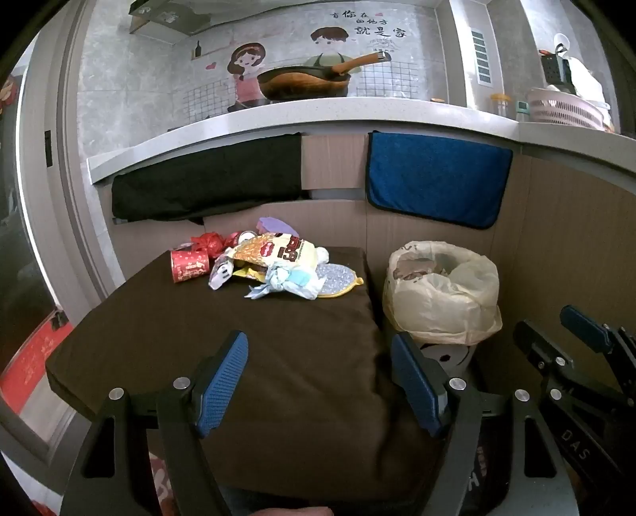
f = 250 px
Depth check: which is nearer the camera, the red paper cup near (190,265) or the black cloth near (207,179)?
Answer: Between the red paper cup near (190,265) and the black cloth near (207,179), the one closer to the camera is the red paper cup.
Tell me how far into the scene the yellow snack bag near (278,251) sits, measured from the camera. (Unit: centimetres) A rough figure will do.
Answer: The z-distance from the camera to the yellow snack bag near (278,251) is 47 cm.
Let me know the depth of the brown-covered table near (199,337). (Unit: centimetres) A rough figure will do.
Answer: From where the picture was taken, the brown-covered table near (199,337) is about 32 cm away.
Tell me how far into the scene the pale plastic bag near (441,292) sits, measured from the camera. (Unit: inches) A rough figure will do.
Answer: The pale plastic bag near (441,292) is at a depth of 14 in.
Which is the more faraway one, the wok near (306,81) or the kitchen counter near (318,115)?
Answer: From the camera's viewpoint, the farther of the wok near (306,81) and the kitchen counter near (318,115) is the wok.
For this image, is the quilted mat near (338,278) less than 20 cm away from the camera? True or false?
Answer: false
